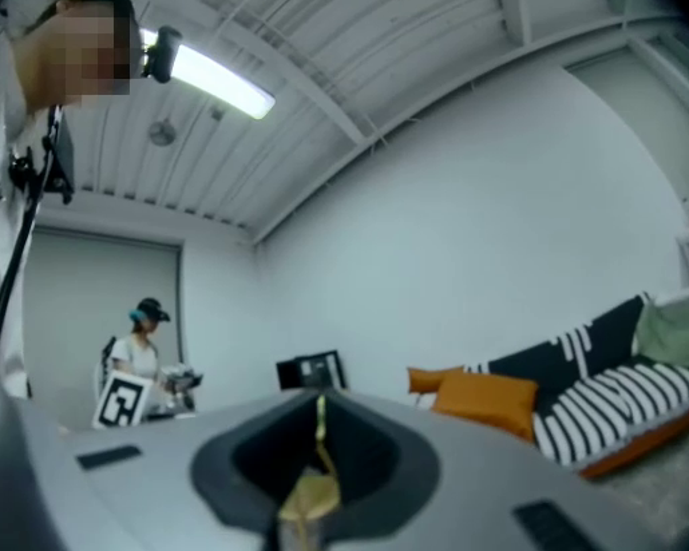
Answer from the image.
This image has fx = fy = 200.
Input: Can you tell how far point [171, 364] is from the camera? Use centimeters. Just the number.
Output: 147.0
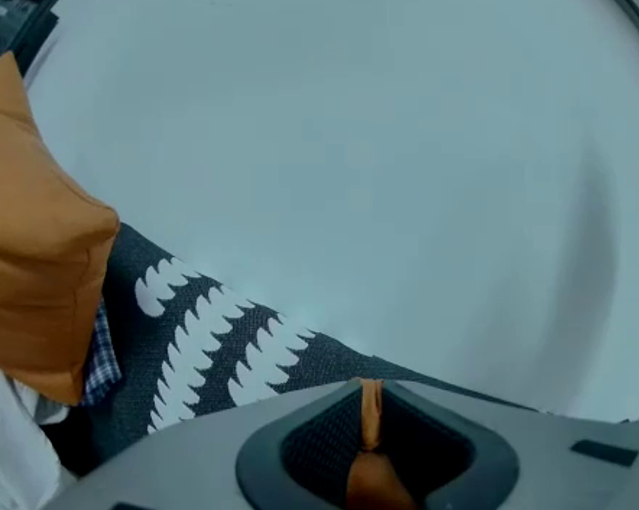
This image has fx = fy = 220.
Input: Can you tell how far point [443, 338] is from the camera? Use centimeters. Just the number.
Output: 24.1
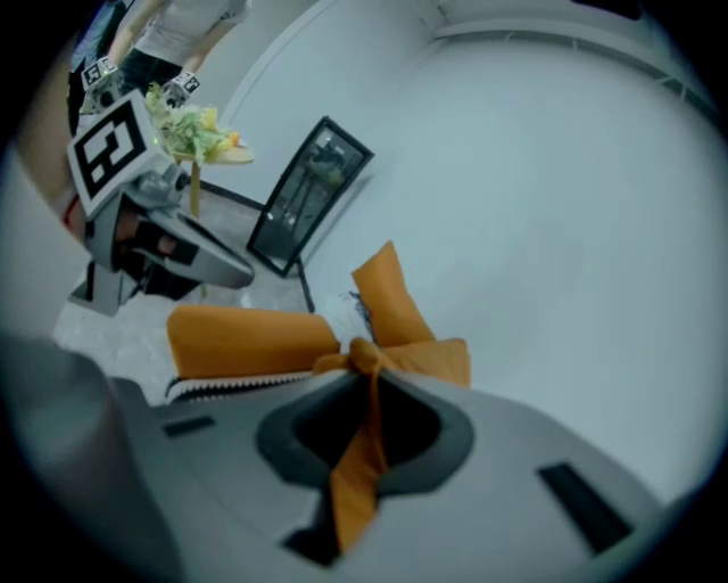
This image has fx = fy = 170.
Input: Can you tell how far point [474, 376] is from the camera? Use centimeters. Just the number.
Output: 45.9
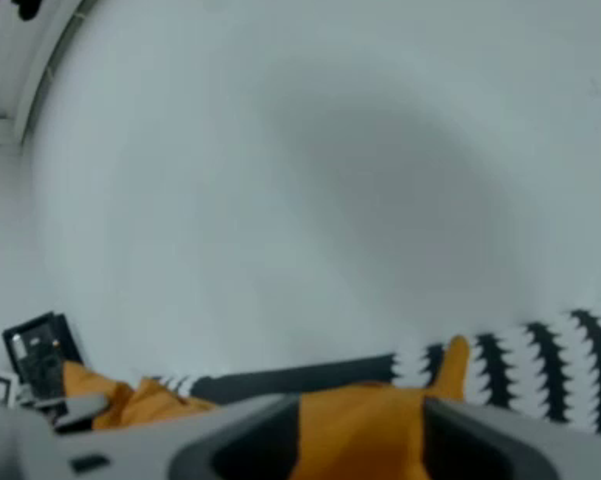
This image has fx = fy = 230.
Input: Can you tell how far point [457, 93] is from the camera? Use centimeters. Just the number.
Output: 24.8
